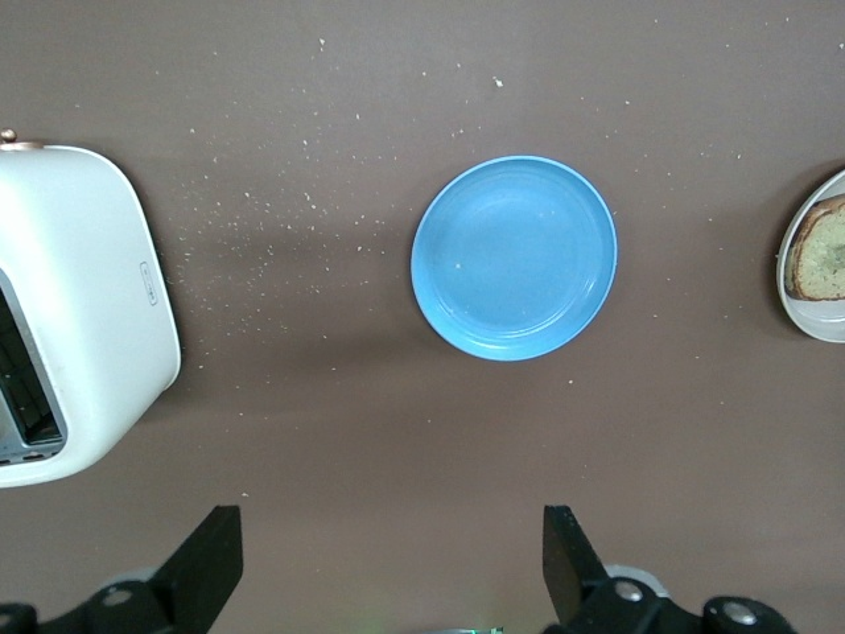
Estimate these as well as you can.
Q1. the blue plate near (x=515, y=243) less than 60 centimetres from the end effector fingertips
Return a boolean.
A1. True

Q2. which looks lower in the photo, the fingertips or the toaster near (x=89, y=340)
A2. The fingertips

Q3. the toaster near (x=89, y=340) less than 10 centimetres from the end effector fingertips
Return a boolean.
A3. False

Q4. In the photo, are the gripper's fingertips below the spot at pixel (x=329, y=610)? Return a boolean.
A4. False

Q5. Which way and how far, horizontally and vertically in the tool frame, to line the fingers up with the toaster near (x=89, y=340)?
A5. Left by 21.8 centimetres / up by 3.5 centimetres

